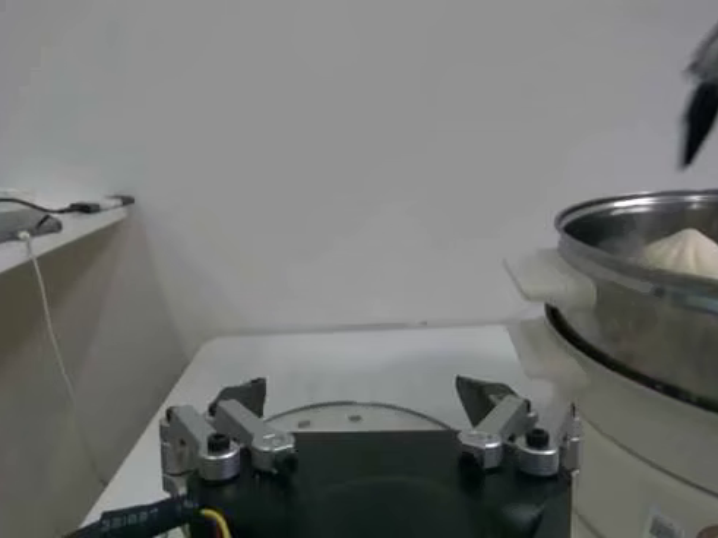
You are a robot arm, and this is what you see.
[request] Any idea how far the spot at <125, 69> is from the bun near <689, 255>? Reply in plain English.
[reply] Somewhere around 0.67 meters.
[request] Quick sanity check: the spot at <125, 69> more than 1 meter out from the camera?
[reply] no
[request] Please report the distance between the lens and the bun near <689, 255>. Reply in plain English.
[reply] Roughly 0.40 meters.
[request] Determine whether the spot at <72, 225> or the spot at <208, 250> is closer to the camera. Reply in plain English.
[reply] The spot at <72, 225> is closer.
